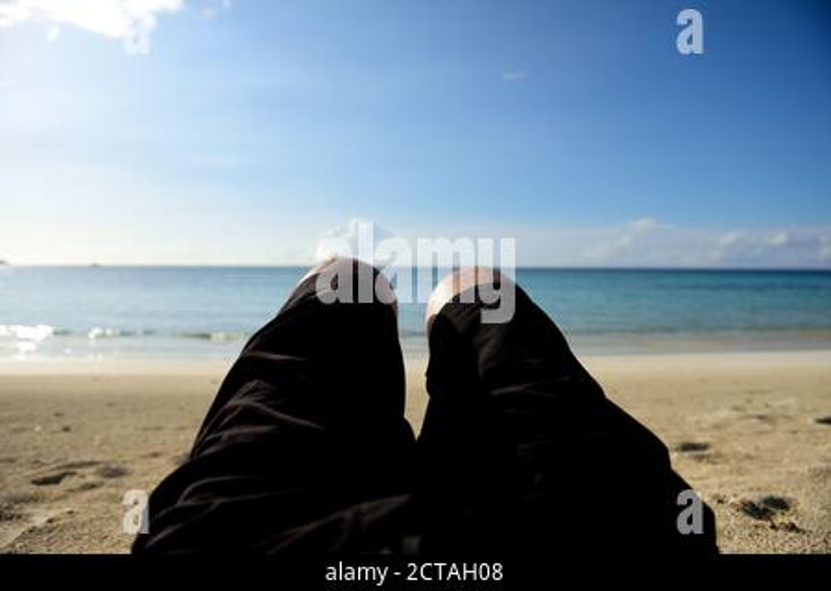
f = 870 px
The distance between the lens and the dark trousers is 76.5 centimeters.
